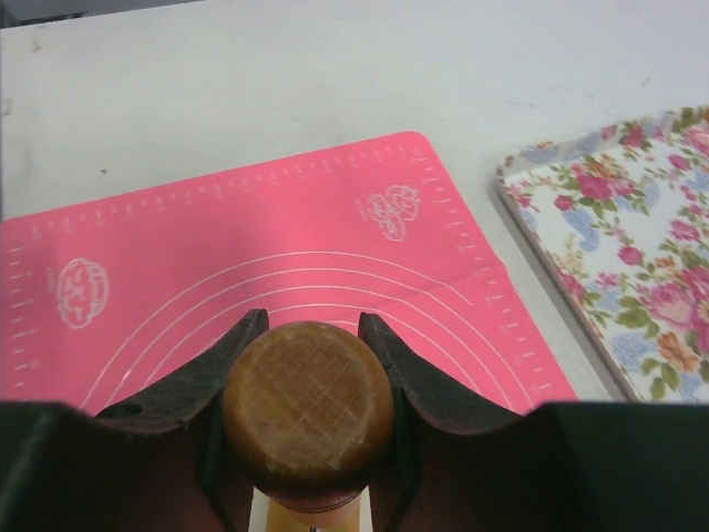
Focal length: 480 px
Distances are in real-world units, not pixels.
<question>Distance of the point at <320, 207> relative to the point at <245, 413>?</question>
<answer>around 25.3 cm</answer>
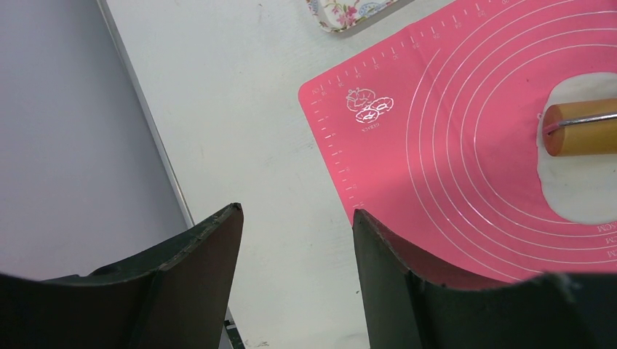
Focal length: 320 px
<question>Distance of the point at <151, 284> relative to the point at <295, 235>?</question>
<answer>around 29.9 cm</answer>
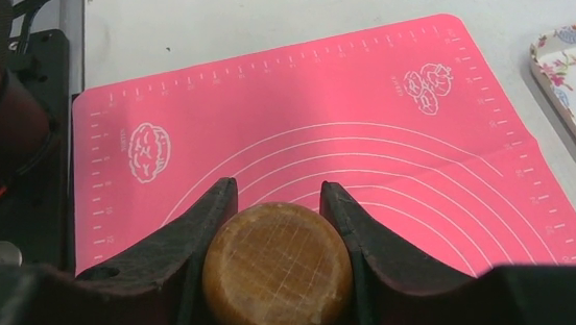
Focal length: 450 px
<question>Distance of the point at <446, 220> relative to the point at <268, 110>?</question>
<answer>around 13.8 cm</answer>
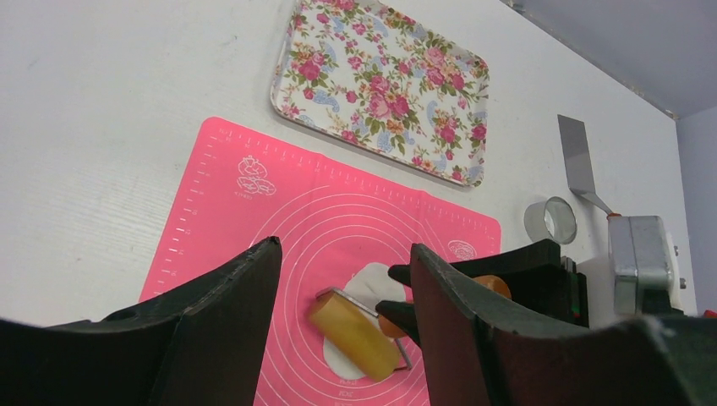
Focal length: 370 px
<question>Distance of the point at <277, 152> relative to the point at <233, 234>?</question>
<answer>around 9.9 cm</answer>
